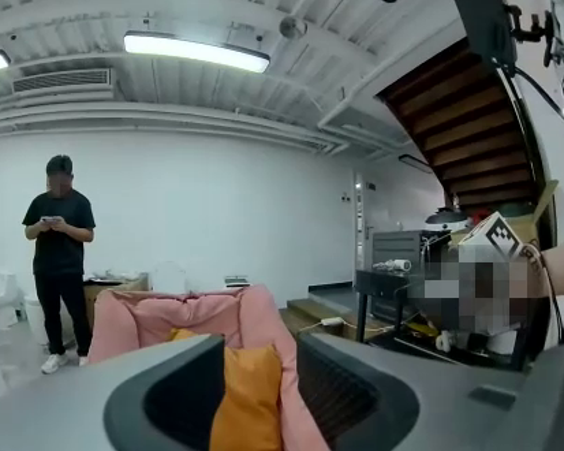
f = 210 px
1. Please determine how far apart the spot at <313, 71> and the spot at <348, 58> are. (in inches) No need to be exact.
20in
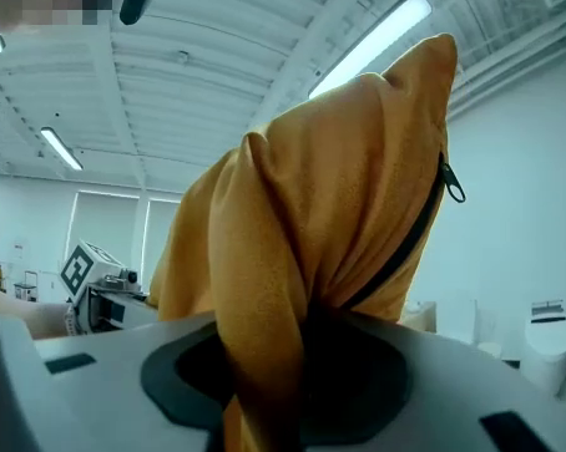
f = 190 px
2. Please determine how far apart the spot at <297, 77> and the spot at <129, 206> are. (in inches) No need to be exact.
164in
